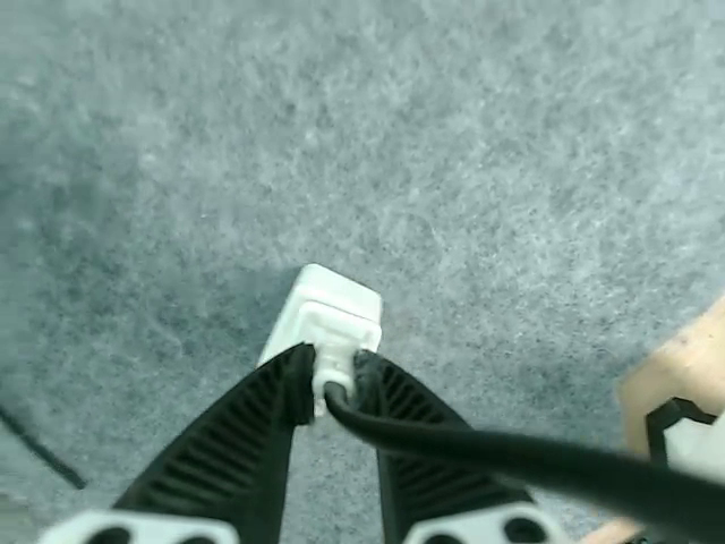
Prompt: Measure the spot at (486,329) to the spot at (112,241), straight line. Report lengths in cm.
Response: Approx. 13.2 cm

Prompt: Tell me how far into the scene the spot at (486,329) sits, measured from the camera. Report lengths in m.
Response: Approx. 0.178 m

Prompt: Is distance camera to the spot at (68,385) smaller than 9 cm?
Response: No

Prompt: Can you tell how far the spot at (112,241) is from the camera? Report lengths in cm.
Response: Approx. 17.6 cm

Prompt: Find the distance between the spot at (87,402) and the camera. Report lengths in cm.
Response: Approx. 20.4 cm

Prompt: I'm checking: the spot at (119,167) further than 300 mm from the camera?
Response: No

